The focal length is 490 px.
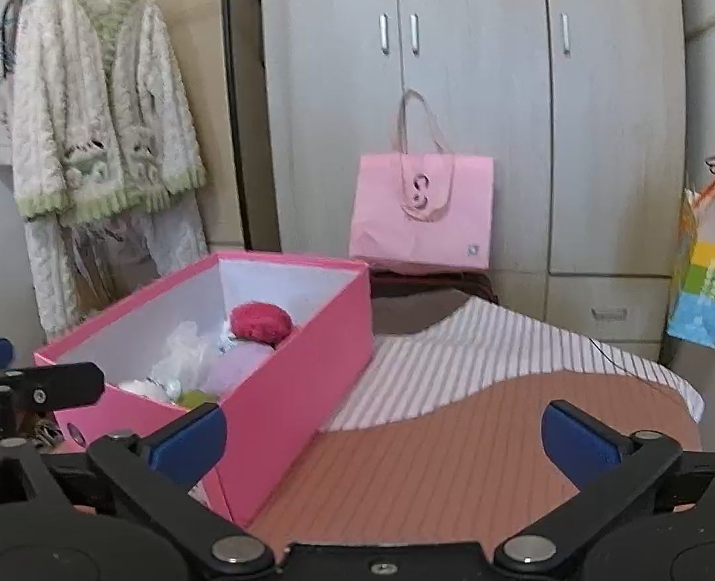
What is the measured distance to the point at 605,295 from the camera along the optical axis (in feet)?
3.801

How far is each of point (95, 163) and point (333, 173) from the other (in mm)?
602

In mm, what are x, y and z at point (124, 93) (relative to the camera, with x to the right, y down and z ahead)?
(-613, -512, 1117)

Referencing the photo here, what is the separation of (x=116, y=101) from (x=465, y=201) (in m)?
0.910

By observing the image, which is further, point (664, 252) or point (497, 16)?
point (664, 252)

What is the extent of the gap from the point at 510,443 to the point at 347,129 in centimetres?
94.4

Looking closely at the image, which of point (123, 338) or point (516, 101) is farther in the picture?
point (516, 101)

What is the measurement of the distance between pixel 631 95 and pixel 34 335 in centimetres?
202.0

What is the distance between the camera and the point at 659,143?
986 mm

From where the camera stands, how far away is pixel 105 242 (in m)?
1.574

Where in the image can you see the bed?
(443, 464)

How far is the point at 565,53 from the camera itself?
0.974 m

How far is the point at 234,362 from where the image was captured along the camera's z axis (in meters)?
0.450

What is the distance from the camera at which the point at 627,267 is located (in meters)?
1.117

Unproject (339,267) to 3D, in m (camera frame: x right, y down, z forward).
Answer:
(-0.019, -0.024, 0.529)

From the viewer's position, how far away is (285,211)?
4.204 feet

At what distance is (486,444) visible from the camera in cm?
39.8

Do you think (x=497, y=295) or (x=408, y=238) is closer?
(x=408, y=238)
